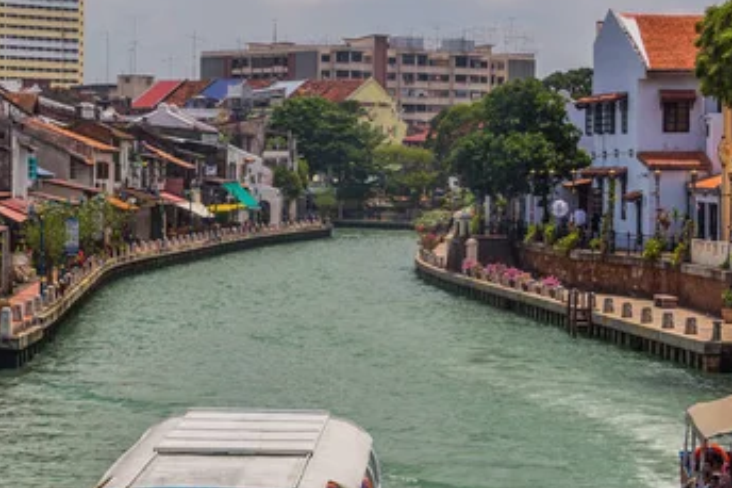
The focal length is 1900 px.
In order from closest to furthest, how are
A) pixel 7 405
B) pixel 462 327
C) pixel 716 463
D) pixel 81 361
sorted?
pixel 716 463 < pixel 7 405 < pixel 81 361 < pixel 462 327

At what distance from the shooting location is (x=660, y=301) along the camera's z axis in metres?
63.9

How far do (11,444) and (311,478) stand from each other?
17.7m

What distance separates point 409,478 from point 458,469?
1347 millimetres

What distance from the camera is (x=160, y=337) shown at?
6370cm

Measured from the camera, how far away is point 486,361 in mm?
56478

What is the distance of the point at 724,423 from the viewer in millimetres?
30077

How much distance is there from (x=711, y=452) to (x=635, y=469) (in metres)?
6.40

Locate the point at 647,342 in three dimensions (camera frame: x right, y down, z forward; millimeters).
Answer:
(8643, 3007, 58523)

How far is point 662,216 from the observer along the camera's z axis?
76037 mm

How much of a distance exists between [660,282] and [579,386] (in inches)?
869

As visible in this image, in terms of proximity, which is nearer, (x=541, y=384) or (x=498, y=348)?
(x=541, y=384)

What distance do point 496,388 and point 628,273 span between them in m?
26.9

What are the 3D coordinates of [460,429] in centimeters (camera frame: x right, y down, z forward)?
(208, 407, 4177)

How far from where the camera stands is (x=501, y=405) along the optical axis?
4588cm

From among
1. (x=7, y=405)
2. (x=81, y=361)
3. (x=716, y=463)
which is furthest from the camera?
(x=81, y=361)

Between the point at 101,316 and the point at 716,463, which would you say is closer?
the point at 716,463

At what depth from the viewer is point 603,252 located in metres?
78.9

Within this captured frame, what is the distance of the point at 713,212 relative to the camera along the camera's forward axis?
79897 mm

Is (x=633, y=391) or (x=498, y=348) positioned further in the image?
(x=498, y=348)

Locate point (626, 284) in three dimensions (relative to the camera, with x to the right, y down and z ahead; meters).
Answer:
(10.28, 1.60, 75.35)

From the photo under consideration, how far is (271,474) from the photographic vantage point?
76.6 ft

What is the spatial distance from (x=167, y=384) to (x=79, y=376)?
127 inches
